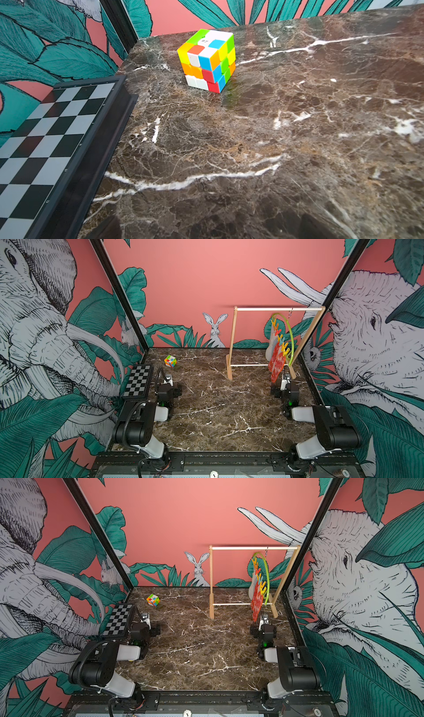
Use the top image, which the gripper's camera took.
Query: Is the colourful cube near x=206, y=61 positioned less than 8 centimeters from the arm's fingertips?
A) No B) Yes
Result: A)
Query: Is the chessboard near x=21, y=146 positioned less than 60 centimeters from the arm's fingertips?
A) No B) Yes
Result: B)
